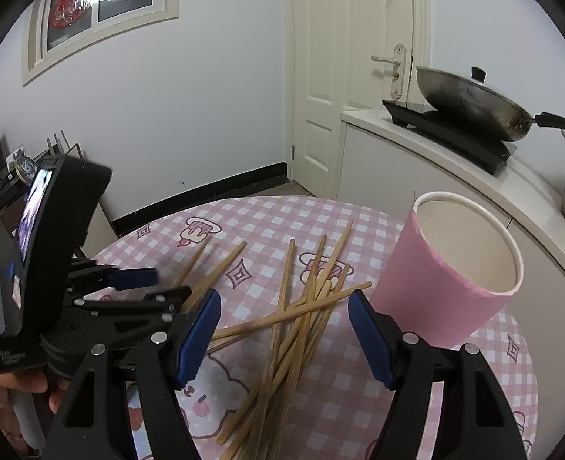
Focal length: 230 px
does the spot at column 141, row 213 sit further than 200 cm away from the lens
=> Nope
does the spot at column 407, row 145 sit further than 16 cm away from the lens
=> Yep
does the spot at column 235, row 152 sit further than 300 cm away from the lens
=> Nope
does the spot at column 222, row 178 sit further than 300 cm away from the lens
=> Nope
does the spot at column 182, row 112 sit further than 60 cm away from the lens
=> Yep
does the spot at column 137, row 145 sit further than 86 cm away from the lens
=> Yep
